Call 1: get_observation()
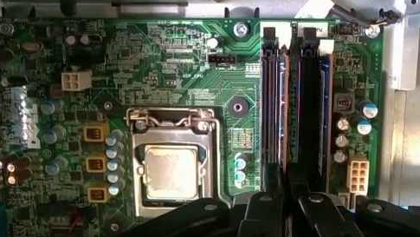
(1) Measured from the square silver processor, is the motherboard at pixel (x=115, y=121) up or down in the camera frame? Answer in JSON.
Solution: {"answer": "up"}
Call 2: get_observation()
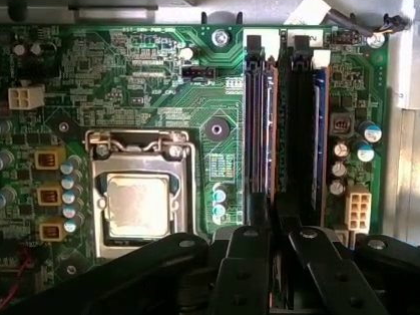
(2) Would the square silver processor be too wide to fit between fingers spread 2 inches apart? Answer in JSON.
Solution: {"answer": false}
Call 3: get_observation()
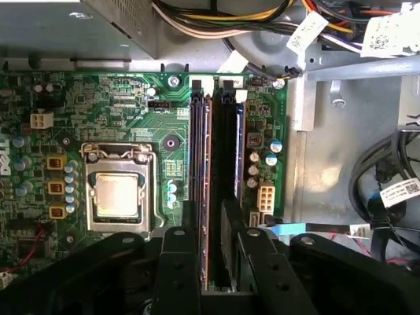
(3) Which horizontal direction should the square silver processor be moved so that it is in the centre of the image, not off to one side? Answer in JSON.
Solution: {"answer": "right"}
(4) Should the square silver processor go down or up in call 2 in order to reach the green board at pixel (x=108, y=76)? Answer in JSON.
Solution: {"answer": "up"}
